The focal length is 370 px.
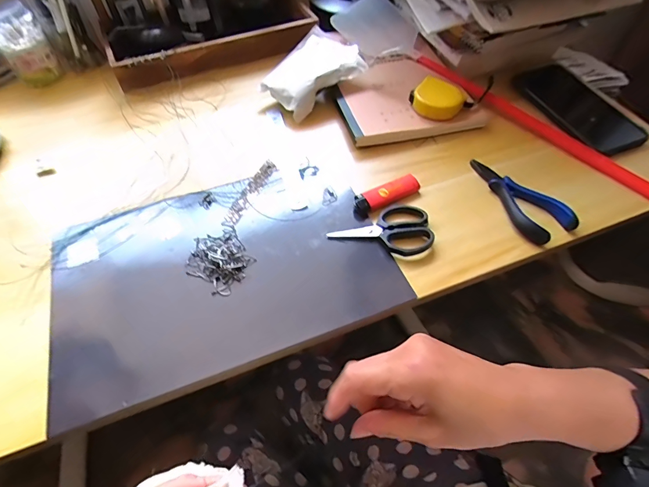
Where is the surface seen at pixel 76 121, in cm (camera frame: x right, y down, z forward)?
(-31.5, -15.5, 47.2)

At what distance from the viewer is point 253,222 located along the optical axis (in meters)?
0.381

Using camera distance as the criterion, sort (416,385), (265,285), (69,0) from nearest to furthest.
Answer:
(416,385), (265,285), (69,0)

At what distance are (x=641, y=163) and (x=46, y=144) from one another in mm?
716

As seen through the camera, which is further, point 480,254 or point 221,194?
point 221,194

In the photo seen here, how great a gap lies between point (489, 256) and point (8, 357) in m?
0.426

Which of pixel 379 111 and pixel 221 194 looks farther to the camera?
pixel 379 111

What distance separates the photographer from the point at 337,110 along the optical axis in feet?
1.571

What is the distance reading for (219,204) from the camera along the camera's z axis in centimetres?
39.5

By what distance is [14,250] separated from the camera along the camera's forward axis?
36.2 cm

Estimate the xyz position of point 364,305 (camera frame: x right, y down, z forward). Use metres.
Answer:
(0.038, 0.059, 0.352)

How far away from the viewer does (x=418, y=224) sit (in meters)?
0.367

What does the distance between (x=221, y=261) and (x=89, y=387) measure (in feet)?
0.460

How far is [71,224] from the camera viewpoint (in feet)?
1.244

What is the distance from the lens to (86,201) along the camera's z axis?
397mm

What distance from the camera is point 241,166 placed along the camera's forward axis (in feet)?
1.405

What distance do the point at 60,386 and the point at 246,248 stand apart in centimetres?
18.2

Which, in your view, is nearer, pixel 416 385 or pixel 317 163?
pixel 416 385

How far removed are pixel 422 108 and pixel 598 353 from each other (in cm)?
113.9

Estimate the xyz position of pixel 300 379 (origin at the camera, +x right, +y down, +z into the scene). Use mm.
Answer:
(-38, 215, 586)

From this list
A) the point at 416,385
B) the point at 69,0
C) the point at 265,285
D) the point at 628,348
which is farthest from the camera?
the point at 628,348

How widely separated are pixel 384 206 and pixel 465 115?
17.7 cm

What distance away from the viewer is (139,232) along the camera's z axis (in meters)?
0.373
